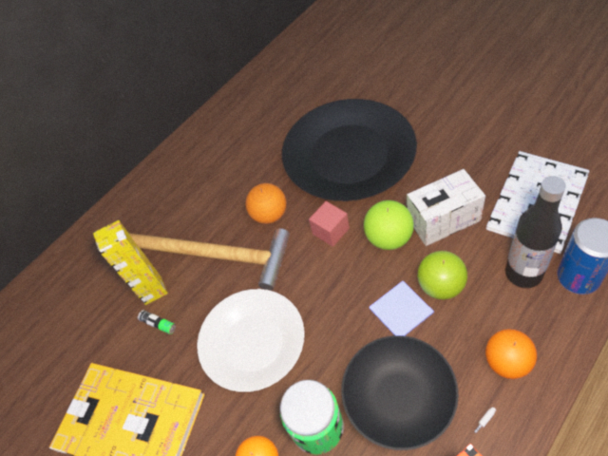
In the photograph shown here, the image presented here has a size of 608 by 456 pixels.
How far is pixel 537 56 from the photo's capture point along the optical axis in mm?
1183

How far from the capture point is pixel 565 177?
3.256 feet

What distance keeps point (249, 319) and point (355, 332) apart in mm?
178

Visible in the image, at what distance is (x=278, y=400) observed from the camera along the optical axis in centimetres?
86.1

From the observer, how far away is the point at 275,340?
912 millimetres

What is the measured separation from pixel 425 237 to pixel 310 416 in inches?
14.67

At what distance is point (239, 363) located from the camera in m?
0.899

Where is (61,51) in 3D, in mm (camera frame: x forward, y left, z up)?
(934, 398, 289)

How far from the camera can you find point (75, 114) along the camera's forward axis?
1.010m

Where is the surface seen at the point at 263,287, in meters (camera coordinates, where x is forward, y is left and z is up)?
(0.963, 0.068, -0.101)

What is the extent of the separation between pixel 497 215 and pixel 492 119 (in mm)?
237

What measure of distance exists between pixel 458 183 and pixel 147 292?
0.555 meters

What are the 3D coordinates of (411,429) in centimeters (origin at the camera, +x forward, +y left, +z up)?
(80.0, -15.3, -28.6)

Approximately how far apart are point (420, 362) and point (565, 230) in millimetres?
340

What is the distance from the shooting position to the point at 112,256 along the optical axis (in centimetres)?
86.5

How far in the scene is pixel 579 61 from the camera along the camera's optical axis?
3.795 feet

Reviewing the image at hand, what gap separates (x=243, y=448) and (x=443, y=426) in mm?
275

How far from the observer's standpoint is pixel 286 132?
1.170m
